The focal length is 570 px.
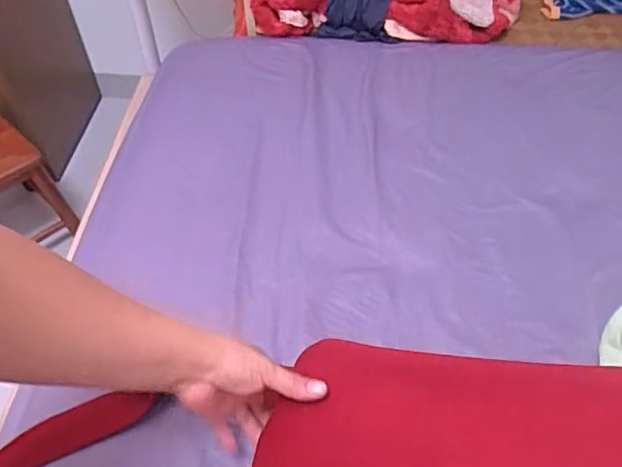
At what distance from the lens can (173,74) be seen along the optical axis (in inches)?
40.16

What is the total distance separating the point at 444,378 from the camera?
484 millimetres

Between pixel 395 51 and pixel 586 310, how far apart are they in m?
0.54

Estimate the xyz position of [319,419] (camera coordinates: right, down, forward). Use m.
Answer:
(0.010, 0.158, 0.485)

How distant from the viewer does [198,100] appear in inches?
37.47

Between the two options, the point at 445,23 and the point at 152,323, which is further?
the point at 445,23

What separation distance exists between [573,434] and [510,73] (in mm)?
641

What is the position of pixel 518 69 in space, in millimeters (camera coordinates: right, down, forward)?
(346, -271, 908)

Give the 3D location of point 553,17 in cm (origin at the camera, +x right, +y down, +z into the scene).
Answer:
(47.8, -42.2, 106.3)

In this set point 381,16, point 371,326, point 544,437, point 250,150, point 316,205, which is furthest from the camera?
point 381,16

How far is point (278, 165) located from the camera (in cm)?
85.3

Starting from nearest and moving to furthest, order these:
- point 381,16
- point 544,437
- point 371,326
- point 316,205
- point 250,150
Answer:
point 544,437 → point 371,326 → point 316,205 → point 250,150 → point 381,16

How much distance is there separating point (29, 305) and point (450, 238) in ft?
1.66

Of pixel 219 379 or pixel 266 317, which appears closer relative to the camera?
pixel 219 379

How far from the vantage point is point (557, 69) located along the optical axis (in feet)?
3.00

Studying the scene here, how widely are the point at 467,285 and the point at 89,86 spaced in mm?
1427

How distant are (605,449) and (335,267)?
1.215 ft

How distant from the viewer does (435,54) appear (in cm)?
93.6

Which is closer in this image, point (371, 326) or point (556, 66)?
point (371, 326)

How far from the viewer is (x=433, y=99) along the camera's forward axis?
857 mm

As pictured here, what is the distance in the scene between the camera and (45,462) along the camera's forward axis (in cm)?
58.9

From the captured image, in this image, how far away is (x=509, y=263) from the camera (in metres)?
0.71

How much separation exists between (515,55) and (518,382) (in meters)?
0.66
